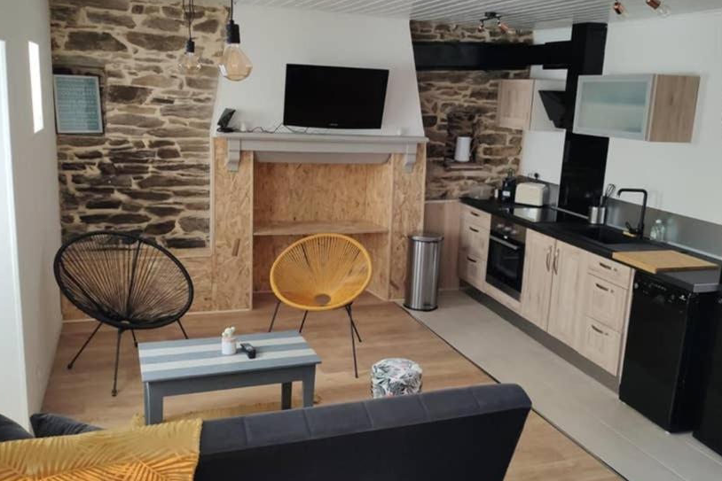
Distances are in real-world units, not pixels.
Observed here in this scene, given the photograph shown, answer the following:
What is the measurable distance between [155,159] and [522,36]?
137 inches

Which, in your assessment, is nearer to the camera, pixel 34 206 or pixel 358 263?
pixel 34 206

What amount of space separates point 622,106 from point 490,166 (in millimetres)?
1948

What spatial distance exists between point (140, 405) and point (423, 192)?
3096 mm

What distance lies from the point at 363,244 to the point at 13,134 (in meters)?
3.66

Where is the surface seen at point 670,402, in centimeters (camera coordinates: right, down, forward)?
(182, 96, 396)

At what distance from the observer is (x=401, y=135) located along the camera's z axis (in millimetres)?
5983

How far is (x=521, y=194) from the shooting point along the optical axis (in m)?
6.20

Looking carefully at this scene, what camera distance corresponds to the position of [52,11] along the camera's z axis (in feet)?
17.0

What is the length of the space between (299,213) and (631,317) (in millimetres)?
3224

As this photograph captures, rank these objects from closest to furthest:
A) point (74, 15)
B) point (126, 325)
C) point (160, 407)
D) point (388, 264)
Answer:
point (160, 407) < point (126, 325) < point (74, 15) < point (388, 264)

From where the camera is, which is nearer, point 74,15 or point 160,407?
point 160,407

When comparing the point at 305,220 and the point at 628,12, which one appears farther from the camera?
the point at 305,220

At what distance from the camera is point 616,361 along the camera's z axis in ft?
14.6

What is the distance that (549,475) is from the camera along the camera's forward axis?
11.6 ft

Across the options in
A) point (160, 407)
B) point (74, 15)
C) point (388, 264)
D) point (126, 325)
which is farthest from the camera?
point (388, 264)

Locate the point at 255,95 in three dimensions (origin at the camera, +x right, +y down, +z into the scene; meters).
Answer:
(-0.86, -1.19, 5.63)

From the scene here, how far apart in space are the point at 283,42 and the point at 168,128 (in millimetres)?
1168

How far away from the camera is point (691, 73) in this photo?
181 inches

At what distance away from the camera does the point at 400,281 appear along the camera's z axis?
6.34 metres

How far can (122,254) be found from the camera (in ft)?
17.2

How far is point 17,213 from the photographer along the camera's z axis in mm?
3300

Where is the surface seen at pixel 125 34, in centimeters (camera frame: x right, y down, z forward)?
(-183, -160, 538)
